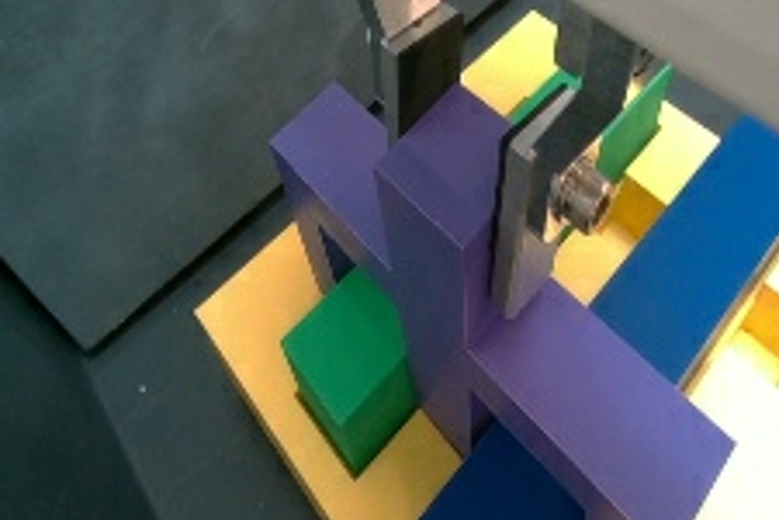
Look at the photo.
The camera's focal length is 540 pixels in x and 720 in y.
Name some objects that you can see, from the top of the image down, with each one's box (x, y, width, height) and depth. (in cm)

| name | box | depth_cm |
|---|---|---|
| yellow board | [460, 14, 97, 104] | 29.9 |
| green block | [596, 66, 76, 118] | 24.5 |
| green block | [280, 267, 135, 208] | 19.1 |

